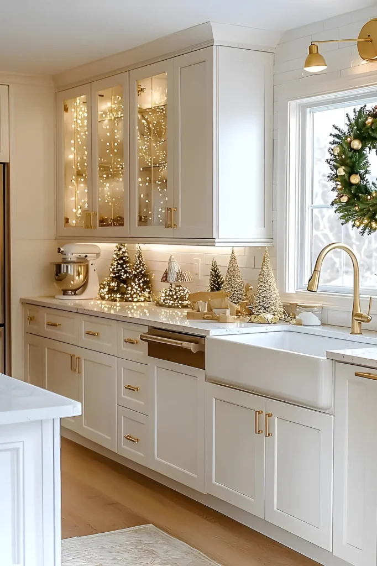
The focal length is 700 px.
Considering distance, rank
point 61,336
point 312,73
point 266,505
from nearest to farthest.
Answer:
point 266,505 → point 312,73 → point 61,336

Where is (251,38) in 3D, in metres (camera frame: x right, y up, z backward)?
(0.34, 1.34, -3.82)

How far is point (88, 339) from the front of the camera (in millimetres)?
4430

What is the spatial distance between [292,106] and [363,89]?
1.65 ft

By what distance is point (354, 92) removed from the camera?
3.53 metres

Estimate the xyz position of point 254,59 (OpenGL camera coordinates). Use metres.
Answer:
(0.37, 1.24, -3.87)

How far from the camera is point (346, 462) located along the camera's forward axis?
8.77 ft

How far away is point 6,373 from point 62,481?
53.0 inches

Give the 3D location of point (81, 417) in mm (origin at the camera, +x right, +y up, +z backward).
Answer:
(-694, -873, -4523)

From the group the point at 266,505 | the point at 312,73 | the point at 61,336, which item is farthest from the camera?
the point at 61,336

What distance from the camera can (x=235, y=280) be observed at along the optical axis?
13.3 feet

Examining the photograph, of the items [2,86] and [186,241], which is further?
[2,86]

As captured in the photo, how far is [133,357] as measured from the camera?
3.99 metres

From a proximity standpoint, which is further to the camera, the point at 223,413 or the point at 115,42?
the point at 115,42

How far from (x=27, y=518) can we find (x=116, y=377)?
2235 millimetres

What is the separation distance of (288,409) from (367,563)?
664 mm

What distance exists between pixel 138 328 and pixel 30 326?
4.92ft

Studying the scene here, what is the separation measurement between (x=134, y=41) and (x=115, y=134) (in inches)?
27.0

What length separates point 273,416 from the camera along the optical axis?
9.90ft

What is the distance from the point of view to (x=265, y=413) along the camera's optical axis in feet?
10.0

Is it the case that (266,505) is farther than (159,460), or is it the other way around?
(159,460)

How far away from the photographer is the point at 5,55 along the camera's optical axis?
448cm

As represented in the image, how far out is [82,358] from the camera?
4492 millimetres
